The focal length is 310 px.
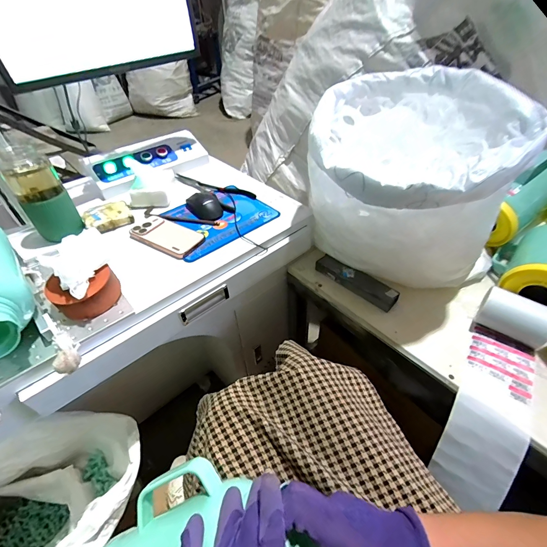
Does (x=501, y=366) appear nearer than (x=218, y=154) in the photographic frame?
Yes

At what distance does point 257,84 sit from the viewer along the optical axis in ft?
6.99

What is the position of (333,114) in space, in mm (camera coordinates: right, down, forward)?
(116, -307, 593)

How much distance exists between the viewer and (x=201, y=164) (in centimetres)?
88.5

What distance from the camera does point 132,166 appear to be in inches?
31.58

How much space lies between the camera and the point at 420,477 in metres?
0.43

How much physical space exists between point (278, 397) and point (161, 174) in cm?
64.3

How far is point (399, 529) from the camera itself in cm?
30.1

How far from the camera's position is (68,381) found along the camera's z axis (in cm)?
50.0

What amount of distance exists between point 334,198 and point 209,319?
368 mm

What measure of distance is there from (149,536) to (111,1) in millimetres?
1040

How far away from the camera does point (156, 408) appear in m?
0.99

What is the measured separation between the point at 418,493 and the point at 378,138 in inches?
23.76

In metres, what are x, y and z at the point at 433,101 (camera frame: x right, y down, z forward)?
(0.313, -0.337, 0.595)

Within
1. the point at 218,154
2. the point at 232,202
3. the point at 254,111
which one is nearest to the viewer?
the point at 232,202

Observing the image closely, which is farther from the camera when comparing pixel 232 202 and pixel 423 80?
pixel 232 202

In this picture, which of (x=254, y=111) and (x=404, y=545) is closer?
(x=404, y=545)

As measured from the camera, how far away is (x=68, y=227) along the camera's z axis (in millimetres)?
665

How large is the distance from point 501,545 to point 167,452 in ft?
3.02

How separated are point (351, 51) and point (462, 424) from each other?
88.4 cm

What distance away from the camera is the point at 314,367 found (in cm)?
51.3

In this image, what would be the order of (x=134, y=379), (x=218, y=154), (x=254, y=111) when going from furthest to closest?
(x=218, y=154) → (x=254, y=111) → (x=134, y=379)

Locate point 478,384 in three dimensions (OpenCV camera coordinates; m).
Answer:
(0.360, 0.194, 0.522)
